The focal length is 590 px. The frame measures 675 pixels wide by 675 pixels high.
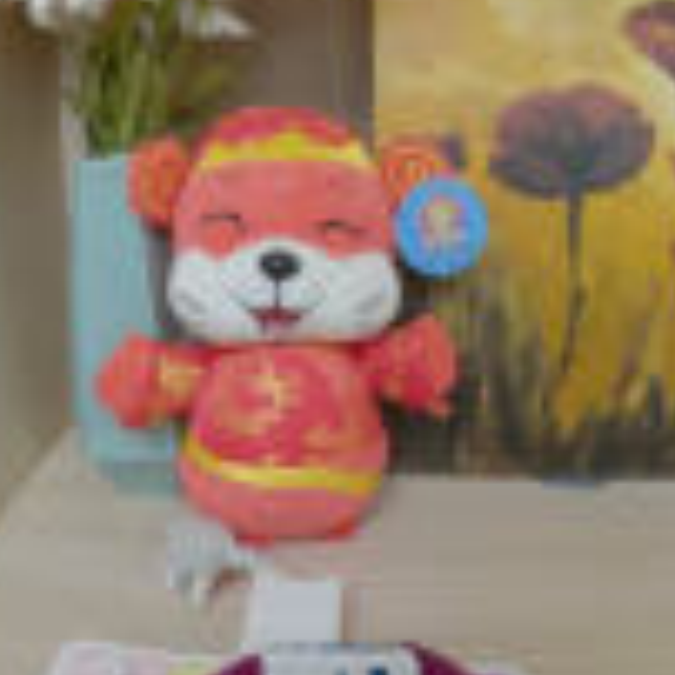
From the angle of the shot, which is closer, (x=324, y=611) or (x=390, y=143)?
(x=324, y=611)

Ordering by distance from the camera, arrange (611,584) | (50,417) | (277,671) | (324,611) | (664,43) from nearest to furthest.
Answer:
(277,671) < (324,611) < (611,584) < (664,43) < (50,417)

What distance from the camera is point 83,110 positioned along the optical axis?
271mm

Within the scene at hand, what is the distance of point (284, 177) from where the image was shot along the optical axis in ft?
0.859

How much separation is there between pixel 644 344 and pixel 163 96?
1.024 feet

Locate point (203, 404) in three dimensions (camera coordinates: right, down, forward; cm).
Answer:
(-6.6, 3.2, 28.3)

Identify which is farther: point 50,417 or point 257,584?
point 50,417

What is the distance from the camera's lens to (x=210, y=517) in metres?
0.285

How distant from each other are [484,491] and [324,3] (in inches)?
13.39

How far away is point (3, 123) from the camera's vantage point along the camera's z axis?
32.1 centimetres

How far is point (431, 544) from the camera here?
304 millimetres

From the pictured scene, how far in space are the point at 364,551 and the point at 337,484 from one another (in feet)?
0.163

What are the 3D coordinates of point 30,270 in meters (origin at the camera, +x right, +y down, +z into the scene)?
(-0.215, -0.054, 0.372)

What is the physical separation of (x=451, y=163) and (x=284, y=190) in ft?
0.363

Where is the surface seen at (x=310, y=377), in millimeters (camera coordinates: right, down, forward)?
(-13, 18, 275)

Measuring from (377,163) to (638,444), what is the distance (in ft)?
0.782

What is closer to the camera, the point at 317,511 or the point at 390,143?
the point at 317,511

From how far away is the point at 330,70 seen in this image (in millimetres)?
367

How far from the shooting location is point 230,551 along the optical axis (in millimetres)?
257

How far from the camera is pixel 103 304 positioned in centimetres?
29.2

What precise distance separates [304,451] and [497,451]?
0.139m

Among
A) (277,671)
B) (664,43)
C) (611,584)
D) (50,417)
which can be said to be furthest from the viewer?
(50,417)

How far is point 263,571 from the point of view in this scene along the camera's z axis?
256 millimetres
